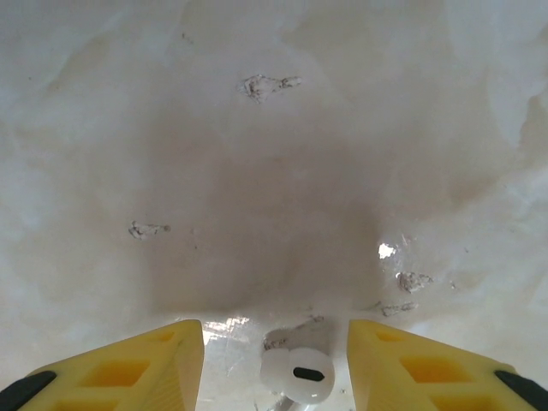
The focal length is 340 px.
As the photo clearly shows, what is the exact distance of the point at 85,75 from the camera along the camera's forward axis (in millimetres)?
87

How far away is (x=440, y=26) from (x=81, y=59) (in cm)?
9.3

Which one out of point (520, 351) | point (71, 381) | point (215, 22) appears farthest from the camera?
point (520, 351)

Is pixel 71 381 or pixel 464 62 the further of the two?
pixel 464 62

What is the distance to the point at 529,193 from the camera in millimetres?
96

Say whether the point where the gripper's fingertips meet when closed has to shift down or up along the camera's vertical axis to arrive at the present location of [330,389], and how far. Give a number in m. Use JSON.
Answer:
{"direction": "down", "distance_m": 0.017}

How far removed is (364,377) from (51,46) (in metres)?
0.113

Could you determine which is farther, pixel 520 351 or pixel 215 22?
pixel 520 351

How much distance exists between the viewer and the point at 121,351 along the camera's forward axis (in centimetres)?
7.2

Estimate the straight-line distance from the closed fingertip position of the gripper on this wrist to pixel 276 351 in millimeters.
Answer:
16

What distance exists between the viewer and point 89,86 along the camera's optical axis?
0.288 feet

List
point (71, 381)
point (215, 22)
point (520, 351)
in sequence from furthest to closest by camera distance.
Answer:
point (520, 351)
point (215, 22)
point (71, 381)

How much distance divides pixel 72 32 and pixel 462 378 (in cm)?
11.9

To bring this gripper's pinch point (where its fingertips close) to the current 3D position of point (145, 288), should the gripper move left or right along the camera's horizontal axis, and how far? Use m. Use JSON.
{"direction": "left", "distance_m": 0.039}

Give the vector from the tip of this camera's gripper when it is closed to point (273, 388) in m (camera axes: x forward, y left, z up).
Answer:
(0.007, 0.001, -0.019)

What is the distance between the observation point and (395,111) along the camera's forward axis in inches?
3.56

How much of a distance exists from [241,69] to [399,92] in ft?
0.139

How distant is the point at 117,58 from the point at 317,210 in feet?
0.218

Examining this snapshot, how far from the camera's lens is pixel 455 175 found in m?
0.095

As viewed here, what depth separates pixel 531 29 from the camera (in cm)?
8.6

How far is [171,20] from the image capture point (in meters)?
0.085

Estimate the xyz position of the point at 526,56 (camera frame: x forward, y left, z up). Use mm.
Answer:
(88, -66, 40)

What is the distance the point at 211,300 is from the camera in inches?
4.03

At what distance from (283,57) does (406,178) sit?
47 mm

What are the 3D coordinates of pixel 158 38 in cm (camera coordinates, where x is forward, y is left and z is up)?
(8.6, 3.0, 4.4)

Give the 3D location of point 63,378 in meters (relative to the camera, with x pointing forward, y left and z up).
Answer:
(0.062, 0.039, -0.032)

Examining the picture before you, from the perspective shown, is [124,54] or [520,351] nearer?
[124,54]
